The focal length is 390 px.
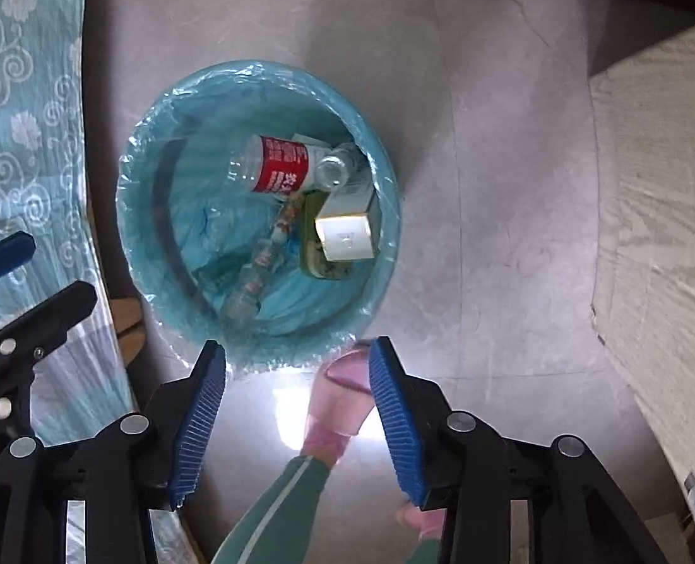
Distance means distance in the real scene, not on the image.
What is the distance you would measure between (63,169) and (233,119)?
1.033 ft

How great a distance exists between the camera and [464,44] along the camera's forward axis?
0.415 meters

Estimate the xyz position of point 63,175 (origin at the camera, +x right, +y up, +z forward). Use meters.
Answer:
(-0.402, 0.150, 0.428)

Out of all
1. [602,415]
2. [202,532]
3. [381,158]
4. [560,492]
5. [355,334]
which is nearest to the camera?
[560,492]

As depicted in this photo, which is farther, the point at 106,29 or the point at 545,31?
the point at 106,29

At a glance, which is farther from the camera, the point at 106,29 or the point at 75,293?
the point at 106,29

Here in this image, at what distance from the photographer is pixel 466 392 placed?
0.565 meters

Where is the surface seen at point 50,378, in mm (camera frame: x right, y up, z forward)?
(-408, -146, 414)

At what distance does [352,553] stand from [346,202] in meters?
0.830

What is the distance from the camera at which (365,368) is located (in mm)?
564

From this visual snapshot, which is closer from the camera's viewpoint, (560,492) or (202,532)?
(560,492)

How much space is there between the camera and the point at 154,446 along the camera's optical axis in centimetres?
7.3

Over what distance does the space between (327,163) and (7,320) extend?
448mm

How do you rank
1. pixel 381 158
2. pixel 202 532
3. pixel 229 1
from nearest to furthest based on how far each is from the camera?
pixel 381 158 < pixel 229 1 < pixel 202 532

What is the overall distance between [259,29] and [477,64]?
31.0 centimetres

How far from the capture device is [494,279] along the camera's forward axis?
0.505 m

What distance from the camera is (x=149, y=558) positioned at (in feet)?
0.157

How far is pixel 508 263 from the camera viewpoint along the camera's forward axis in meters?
0.494

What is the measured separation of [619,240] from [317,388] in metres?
0.476

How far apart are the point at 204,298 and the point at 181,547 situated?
0.681 metres

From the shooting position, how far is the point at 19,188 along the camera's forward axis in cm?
35.5

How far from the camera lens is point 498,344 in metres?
0.531

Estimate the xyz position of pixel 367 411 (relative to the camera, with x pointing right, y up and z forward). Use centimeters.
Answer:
(3.4, -19.8, 57.3)
